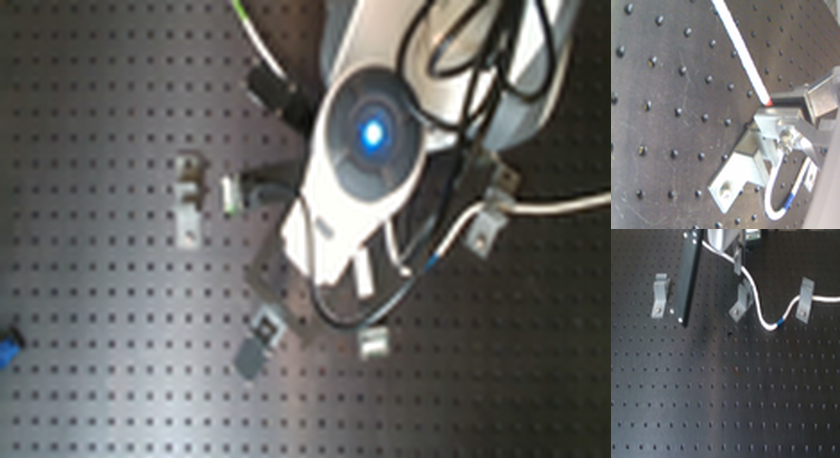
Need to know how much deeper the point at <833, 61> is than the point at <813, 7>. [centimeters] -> 5.1
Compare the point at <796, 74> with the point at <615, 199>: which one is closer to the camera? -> point at <615, 199>
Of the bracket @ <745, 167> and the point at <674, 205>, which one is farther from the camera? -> bracket @ <745, 167>
